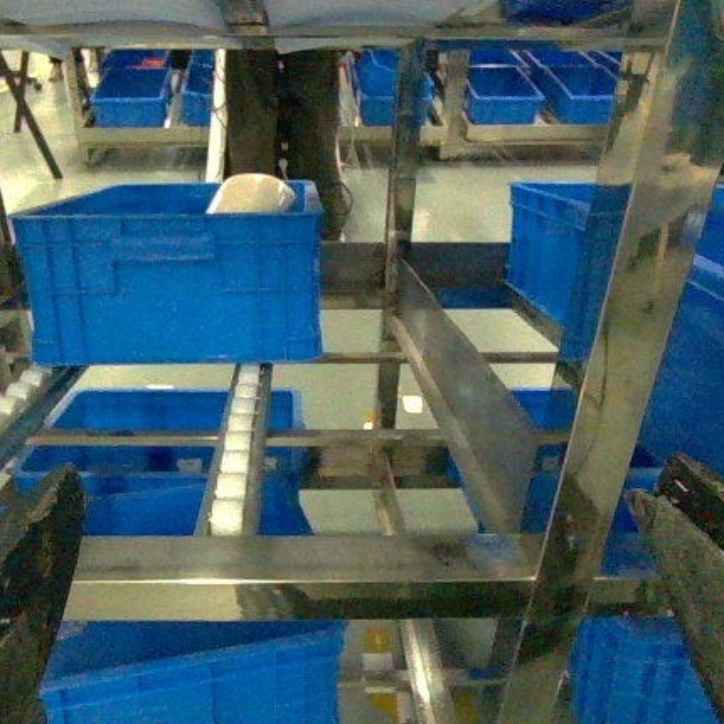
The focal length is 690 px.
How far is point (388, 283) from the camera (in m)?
1.100
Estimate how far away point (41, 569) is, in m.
0.085
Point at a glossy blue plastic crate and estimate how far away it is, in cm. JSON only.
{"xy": [137, 276], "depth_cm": 70.2}
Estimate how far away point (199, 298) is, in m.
0.713
